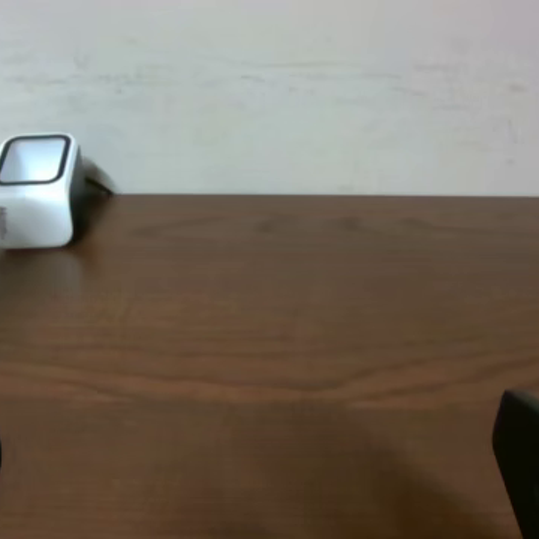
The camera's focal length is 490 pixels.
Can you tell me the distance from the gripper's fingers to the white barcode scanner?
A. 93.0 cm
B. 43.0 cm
B
